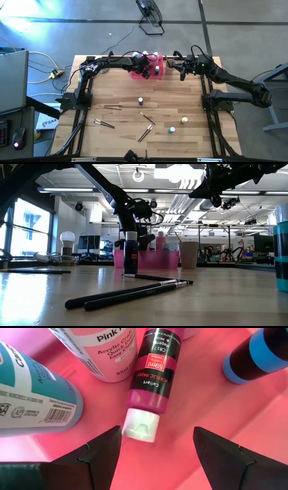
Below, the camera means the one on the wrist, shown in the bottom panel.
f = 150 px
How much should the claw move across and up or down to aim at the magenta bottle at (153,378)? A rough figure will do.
4 mm to the left, 41 mm up.
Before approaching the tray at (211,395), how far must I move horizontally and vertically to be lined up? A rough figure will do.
54 mm to the right, 21 mm up.
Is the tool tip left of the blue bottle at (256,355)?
Yes.
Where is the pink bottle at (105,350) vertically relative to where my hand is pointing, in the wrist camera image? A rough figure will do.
59 mm up.
